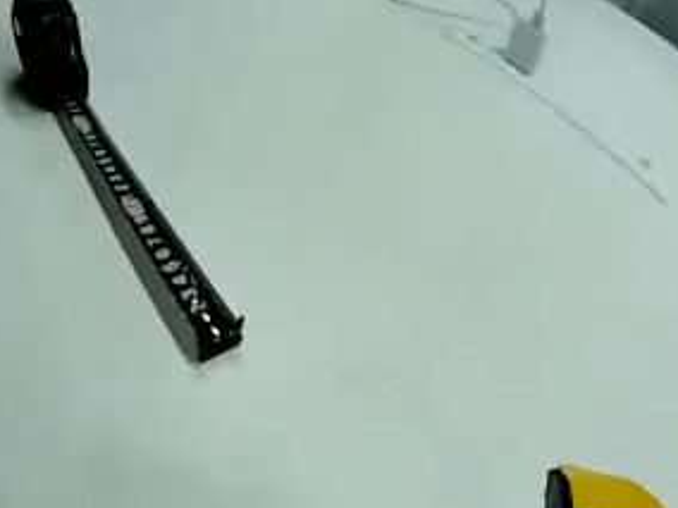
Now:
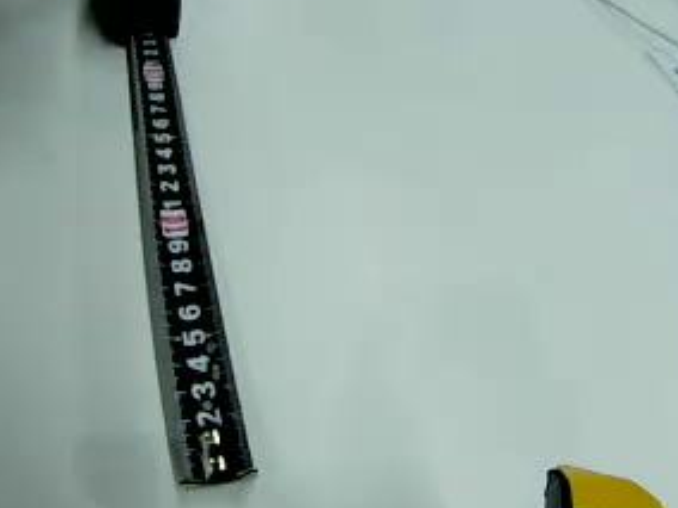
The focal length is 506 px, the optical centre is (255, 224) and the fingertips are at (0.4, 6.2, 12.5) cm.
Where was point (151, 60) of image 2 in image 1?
[77, 116]
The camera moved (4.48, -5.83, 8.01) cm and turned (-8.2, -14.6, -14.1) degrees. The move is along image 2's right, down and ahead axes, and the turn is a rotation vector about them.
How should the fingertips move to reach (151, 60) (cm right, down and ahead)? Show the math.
Match in image 1: (77, 116)
Lens distortion: small
With the camera's turn undone = (77, 116) rotated by (8.2, 14.6, 14.1) degrees = (247, 20)
Shift in x = 247 − 151 = 96 px
Pixels from centre = 247 − 255 = -8 px
Depth = (focal length × move right − pixels from centre × move ahead) / shift = (506 × 4.48 − (-8) × 8.01) / 96 = (2266.88 − (-64.08)) / 96 = 2330.96 / 96 = 24.3 cm
Right of the camera ≈ -5.2 cm
Down from the camera ≈ -8.3 cm
Offset = (right, down, depth) − fingertips = (-5.2, -8.3, 24.3) − (0.4, 6.2, 12.5) = (-5.6, -14.5, 11.8) cm
Between the fingers? no
